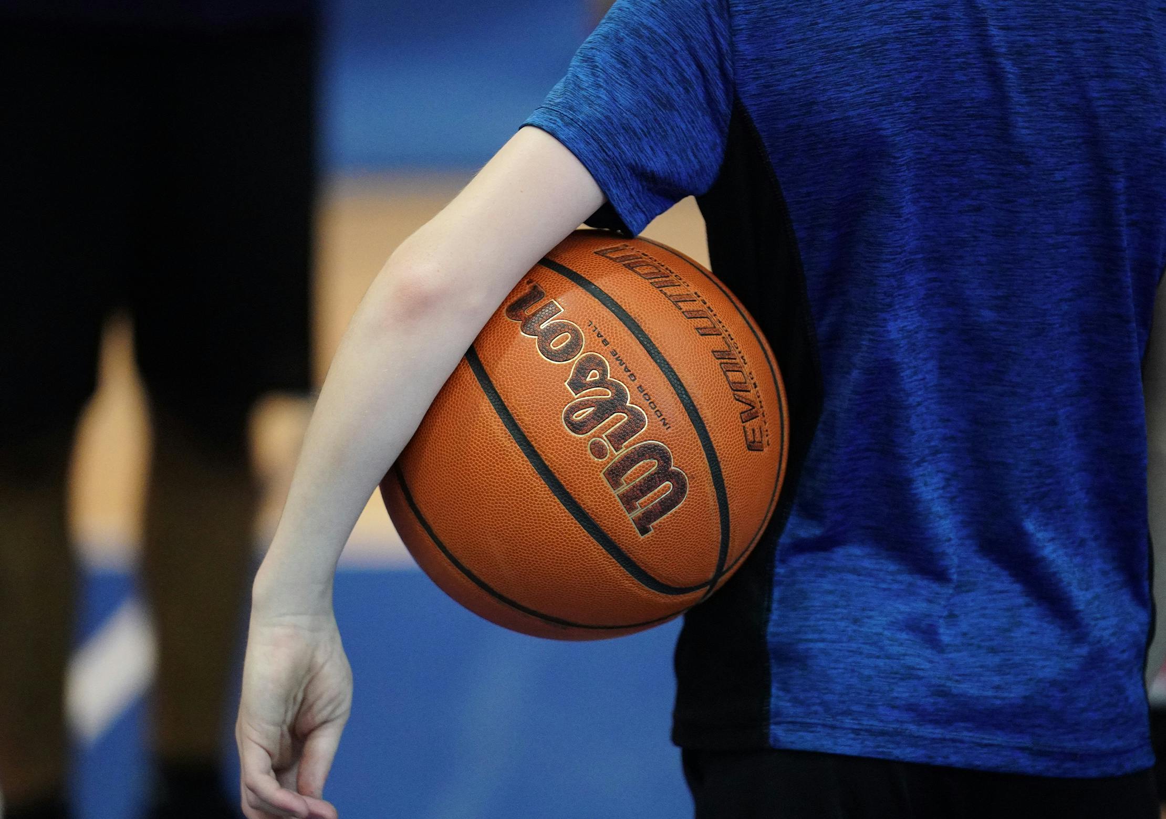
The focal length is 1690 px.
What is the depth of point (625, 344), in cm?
97.9
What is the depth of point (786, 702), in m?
0.970
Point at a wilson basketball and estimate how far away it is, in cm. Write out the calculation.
Location: (598, 448)
Edges: (469, 608), (721, 283)
Span in the image = √((721 - 469)² + (608 - 283)²) = 411 px
Real span ≈ 23.8 cm
Depth = focal length × real span / span in the image = 1690 × 23.8 / 411 = 97.9 cm
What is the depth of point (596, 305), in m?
0.983
